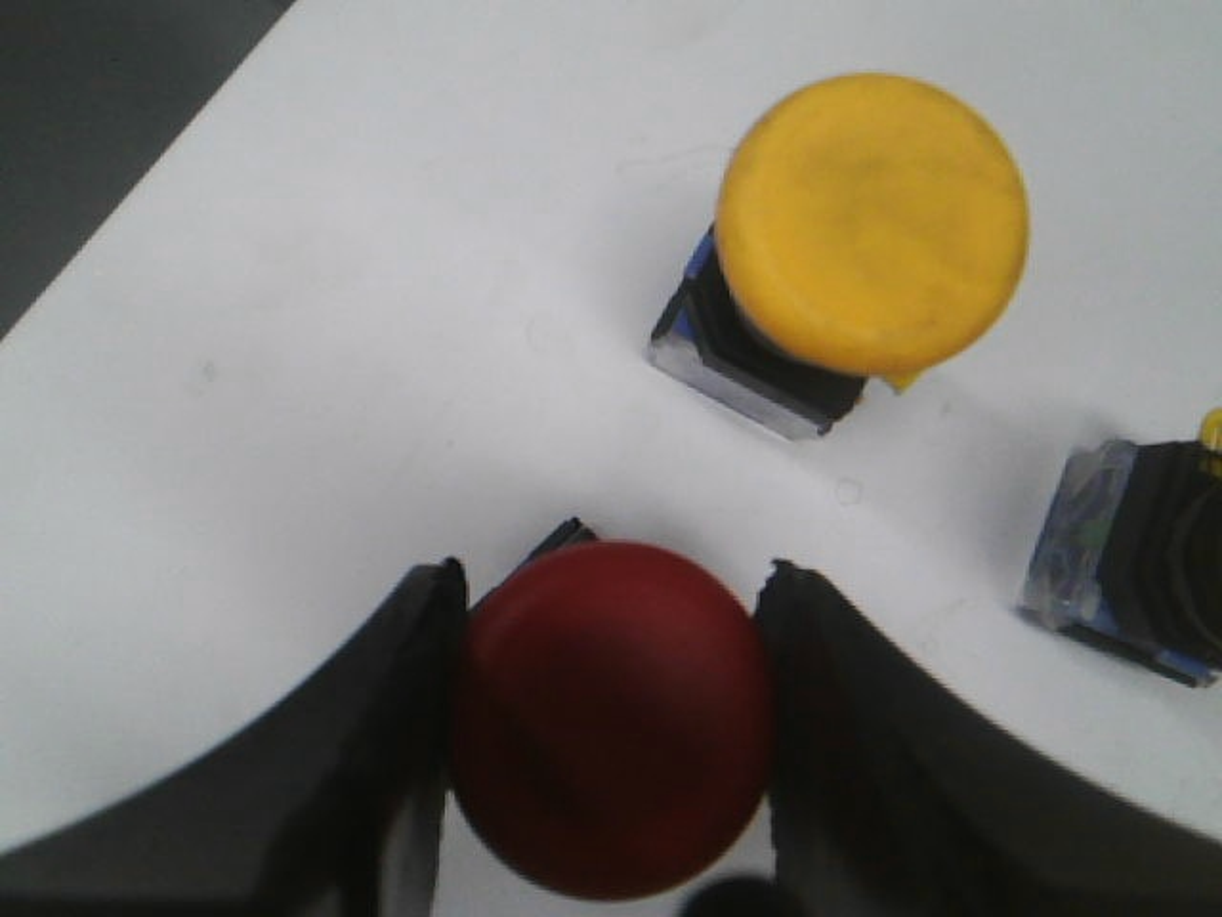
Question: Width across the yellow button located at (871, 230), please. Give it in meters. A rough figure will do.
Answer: My estimate is 0.04m.

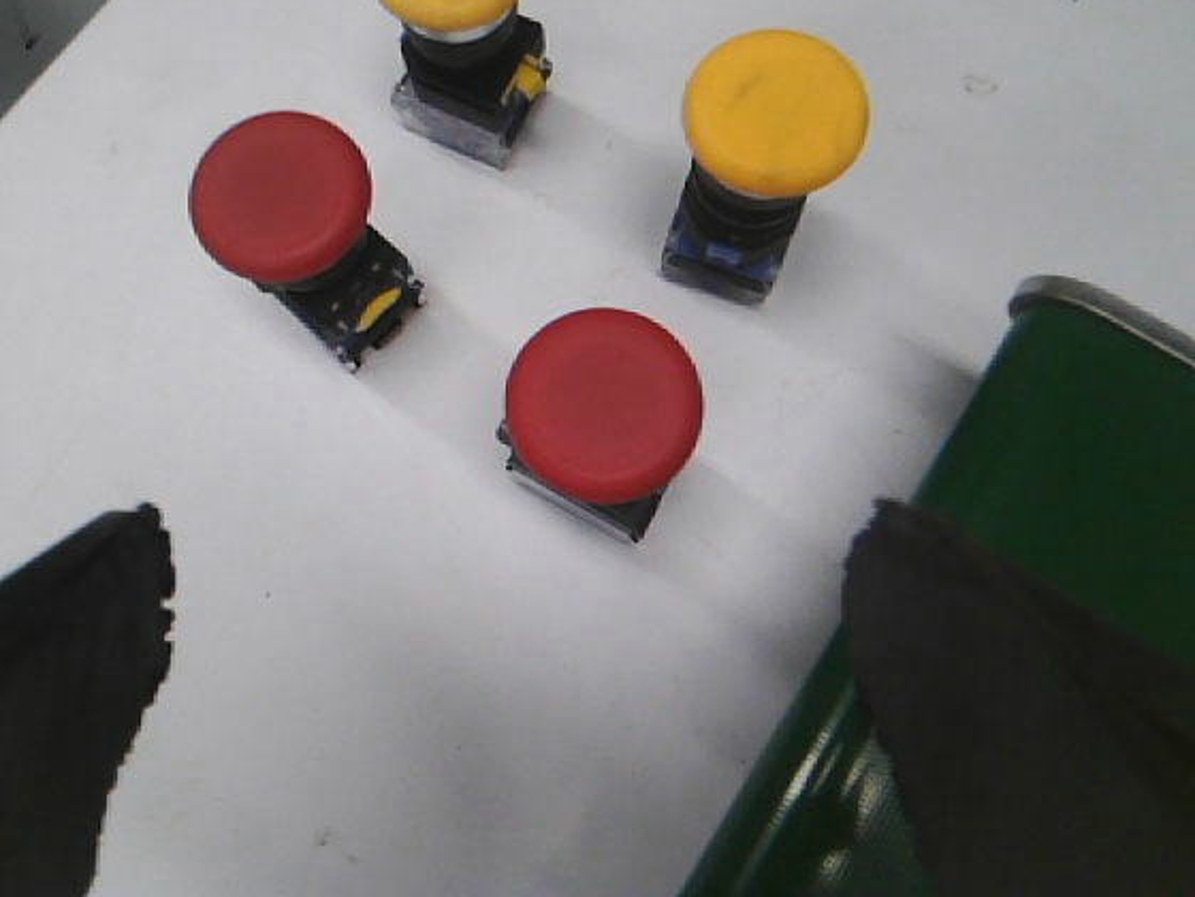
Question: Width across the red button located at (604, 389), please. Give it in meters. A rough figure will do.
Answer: My estimate is 0.04m.

